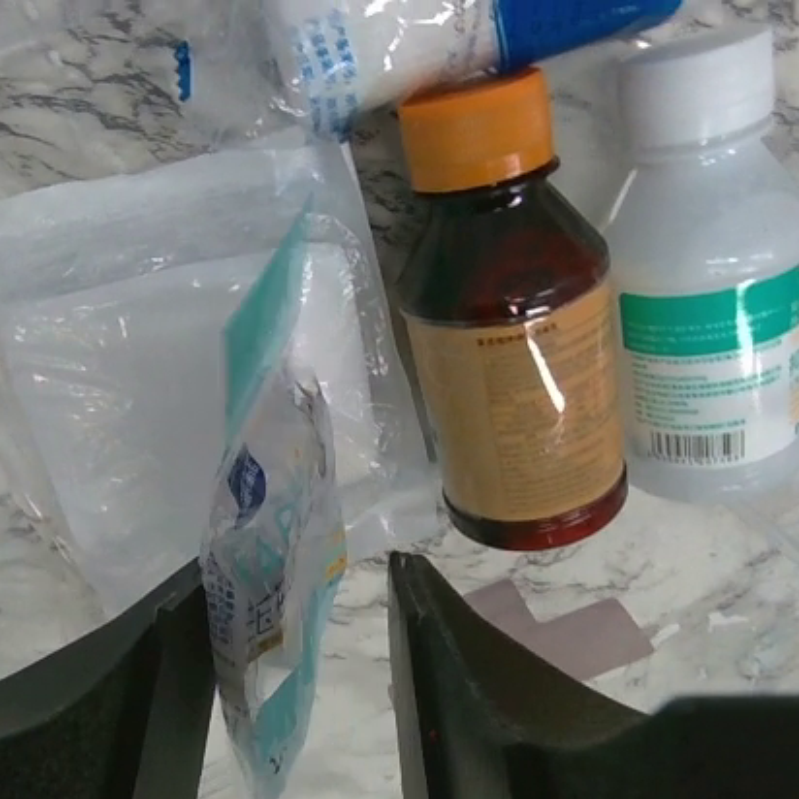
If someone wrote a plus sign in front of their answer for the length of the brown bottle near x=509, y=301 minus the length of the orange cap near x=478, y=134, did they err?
no
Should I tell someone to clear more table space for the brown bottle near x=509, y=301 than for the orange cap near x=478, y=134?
yes
